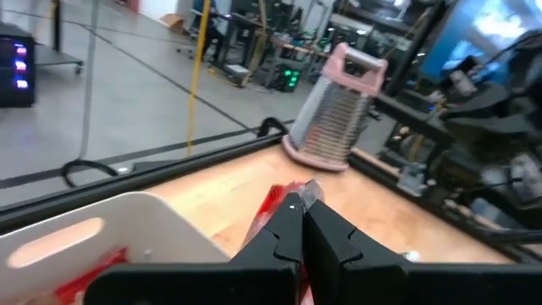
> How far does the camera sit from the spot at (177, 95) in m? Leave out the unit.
3.06
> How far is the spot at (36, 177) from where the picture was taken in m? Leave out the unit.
1.37
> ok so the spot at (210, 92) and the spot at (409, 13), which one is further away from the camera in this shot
spot at (409, 13)
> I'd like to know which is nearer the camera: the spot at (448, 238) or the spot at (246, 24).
spot at (448, 238)
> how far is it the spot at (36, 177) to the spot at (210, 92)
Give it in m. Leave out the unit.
2.39
